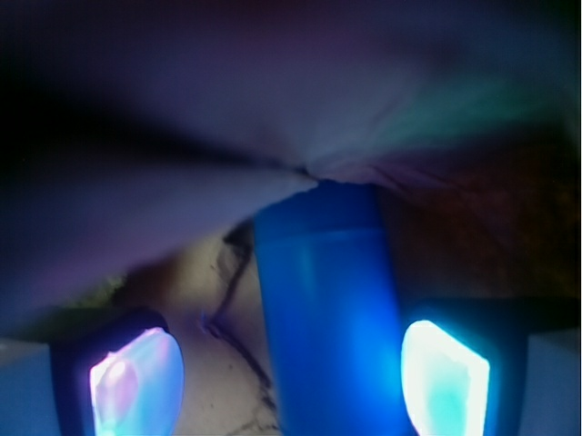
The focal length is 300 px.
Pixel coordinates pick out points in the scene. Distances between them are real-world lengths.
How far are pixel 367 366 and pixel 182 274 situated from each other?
0.194 feet

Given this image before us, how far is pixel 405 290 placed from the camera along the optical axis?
89mm

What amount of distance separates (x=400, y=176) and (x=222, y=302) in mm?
66

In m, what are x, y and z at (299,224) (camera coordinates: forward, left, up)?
(0.080, -0.006, -0.001)

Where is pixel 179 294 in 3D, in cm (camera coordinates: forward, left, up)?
(9.2, 3.0, -2.2)

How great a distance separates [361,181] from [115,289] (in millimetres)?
83

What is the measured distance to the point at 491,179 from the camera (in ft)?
0.293

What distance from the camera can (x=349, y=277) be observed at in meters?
0.076

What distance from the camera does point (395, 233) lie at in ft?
0.297

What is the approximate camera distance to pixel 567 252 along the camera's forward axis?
0.281 feet

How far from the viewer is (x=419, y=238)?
9.0 centimetres

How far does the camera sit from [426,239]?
0.090m

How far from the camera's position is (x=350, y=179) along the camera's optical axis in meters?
0.087

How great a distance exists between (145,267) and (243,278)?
0.103 feet

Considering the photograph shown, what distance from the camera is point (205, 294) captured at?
3.63 inches

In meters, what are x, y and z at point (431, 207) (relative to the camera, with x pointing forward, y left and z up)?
(0.091, -0.048, 0.005)

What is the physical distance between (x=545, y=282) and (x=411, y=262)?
1.75 inches
